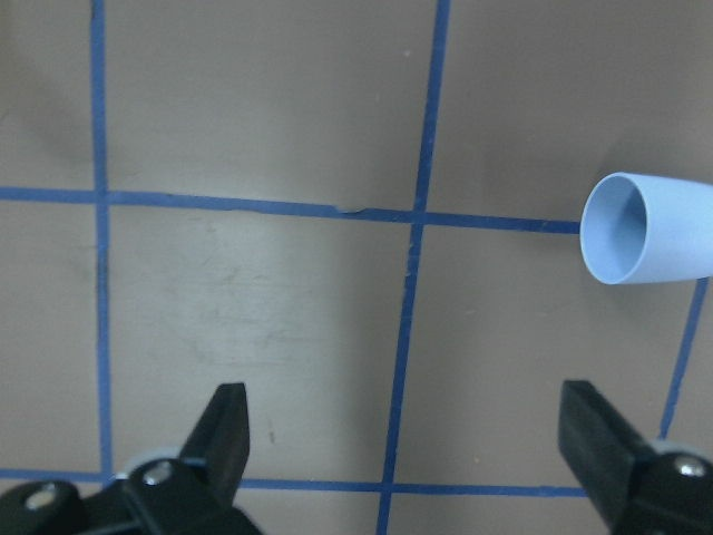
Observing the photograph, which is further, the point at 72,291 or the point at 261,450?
the point at 261,450

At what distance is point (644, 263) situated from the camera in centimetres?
34.2

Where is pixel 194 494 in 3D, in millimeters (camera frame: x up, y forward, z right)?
(-40, 91, -30)

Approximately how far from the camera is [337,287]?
0.412m

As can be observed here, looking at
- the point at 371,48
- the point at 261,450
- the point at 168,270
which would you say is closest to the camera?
the point at 371,48

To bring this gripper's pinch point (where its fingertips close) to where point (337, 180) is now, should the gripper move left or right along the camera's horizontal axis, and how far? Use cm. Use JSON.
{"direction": "left", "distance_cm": 3.3}

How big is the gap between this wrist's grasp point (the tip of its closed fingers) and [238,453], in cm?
5.1

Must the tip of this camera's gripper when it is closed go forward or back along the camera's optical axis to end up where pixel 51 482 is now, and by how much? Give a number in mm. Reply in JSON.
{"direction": "back", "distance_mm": 62}

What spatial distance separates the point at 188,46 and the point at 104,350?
9.53 inches

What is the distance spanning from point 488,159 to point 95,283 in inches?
12.42

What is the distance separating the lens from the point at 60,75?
0.365 metres

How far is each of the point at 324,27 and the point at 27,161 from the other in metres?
0.236

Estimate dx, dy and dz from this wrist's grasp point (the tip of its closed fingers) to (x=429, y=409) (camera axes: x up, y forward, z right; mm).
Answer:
(-83, 282, 43)

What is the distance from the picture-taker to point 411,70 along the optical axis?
37.5 centimetres

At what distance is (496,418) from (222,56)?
0.360 meters

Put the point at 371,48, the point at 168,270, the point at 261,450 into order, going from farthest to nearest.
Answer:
1. the point at 261,450
2. the point at 168,270
3. the point at 371,48

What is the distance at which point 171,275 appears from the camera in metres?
0.403

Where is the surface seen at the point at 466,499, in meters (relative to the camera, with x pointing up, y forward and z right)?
(-0.209, 0.465, 0.090)

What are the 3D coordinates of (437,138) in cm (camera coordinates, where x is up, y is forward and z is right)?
(9.4, 38.8, 5.3)

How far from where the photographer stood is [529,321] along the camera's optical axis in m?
0.427

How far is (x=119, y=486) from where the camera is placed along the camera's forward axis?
3.76 inches

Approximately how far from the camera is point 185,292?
40.6 centimetres

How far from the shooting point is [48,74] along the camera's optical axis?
1.195ft

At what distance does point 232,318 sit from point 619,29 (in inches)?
14.21

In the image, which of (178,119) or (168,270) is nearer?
(178,119)

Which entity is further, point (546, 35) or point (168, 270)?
point (168, 270)

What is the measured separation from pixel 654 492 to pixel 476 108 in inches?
13.17
